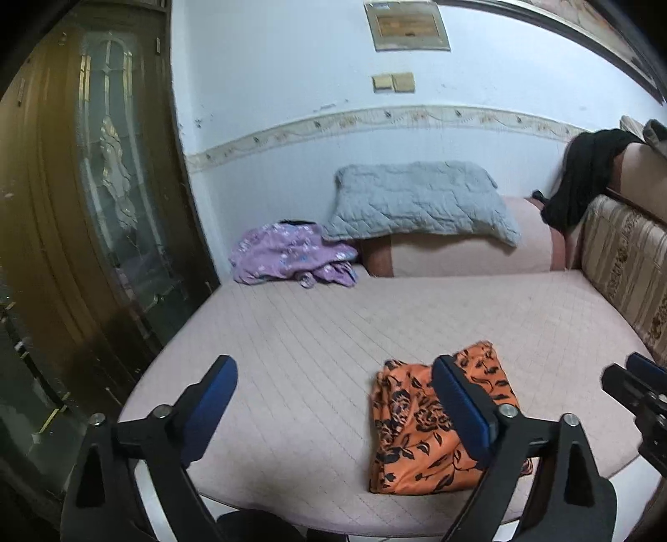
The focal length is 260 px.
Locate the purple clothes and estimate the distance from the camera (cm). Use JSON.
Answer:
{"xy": [288, 258], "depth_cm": 85.7}

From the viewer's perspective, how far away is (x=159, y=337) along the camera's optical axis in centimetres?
95.2

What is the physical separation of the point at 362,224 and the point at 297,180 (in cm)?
50.0

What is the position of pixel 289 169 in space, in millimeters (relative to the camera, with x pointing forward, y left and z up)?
(1072, 198, 527)

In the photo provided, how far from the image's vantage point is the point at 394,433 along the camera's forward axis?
1.011 feet

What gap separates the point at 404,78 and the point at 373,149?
362 millimetres

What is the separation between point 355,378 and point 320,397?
0.260ft

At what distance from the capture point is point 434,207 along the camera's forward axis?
2.312 ft

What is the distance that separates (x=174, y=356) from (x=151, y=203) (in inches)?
28.91

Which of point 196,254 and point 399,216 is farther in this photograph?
point 196,254

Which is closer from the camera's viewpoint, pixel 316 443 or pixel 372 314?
pixel 316 443

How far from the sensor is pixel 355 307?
71.1 centimetres

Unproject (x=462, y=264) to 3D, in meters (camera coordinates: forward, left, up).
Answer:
(0.782, -0.437, 0.069)

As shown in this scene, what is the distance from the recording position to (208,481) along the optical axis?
293 millimetres

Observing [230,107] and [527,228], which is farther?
[230,107]

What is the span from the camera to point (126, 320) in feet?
2.55

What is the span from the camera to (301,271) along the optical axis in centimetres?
81.6

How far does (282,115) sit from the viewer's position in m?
0.95
